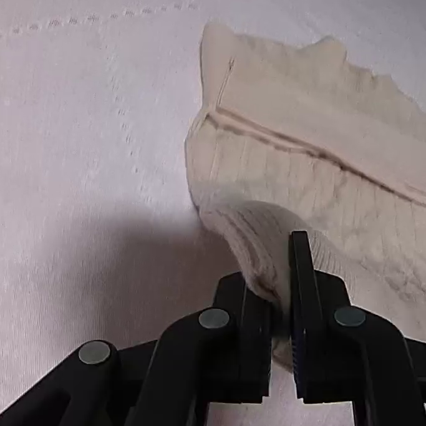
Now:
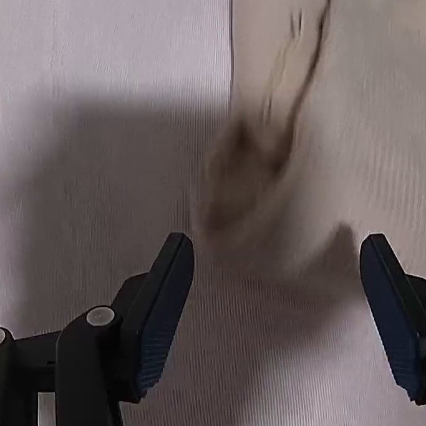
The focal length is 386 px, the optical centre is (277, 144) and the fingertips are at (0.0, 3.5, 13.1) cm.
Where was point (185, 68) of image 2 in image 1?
[179, 107]
